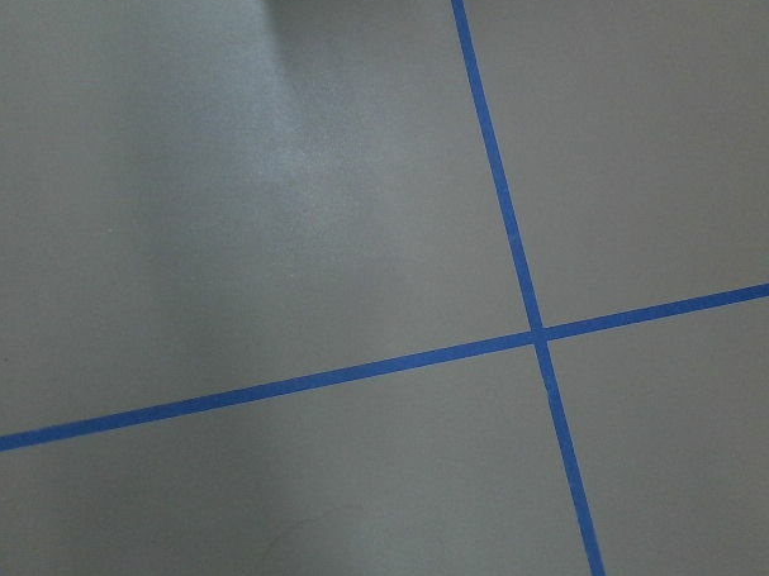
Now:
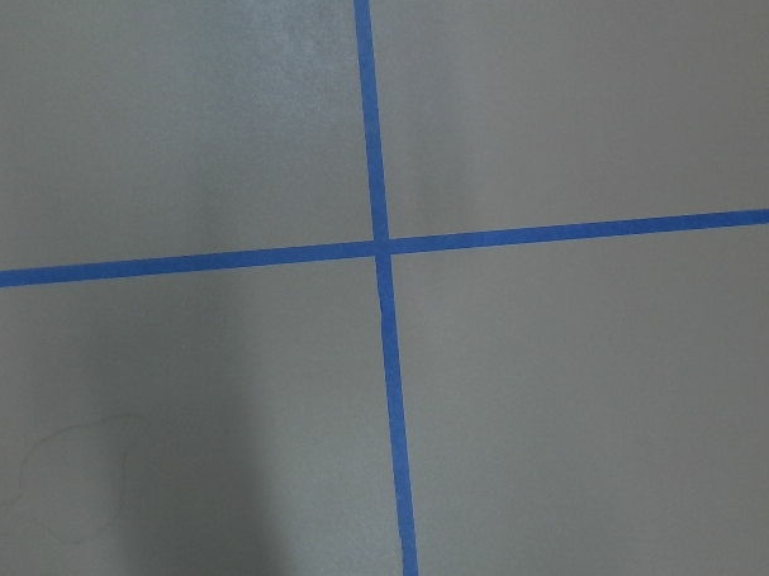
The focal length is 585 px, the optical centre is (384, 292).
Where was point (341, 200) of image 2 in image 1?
[498, 300]
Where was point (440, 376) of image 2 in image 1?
[604, 442]
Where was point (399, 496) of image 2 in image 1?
[587, 556]
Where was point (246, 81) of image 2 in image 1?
[408, 213]
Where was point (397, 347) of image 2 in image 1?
[563, 421]
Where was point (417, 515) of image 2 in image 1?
[605, 572]
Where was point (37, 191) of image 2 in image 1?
[249, 321]
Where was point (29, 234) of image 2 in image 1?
[246, 358]
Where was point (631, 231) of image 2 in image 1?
[739, 299]
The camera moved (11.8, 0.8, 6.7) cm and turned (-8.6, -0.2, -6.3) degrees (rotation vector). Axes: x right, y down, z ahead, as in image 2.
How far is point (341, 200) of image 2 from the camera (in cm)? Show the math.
Same point in image 1: (498, 300)
Lens distortion: small
Without the rotation = (498, 300) rotated by (8.6, 0.2, 6.3) degrees = (504, 225)
Shift in x = 504 - 341 = 163 px
Pixels from centre = 504 - 384 = 120 px
Depth = (focal length * move right - pixels from centre * move ahead) / shift = (585 * 11.8 - 120 * 6.7) / 163 = (6903 - 804) / 163 = 6099 / 163 = 37.4 cm
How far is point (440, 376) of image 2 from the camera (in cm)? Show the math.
Same point in image 1: (604, 442)
Lens distortion: small
Without the rotation = (604, 442) rotated by (8.6, 0.2, 6.3) degrees = (587, 374)
Shift in x = 587 - 440 = 147 px
Pixels from centre = 587 - 384 = 203 px
Depth = (focal length * move right - pixels from centre * move ahead) / shift = (585 * 11.8 - 203 * 6.7) / 147 = (6903 - 1360.1) / 147 = 5542.9 / 147 = 37.7 cm
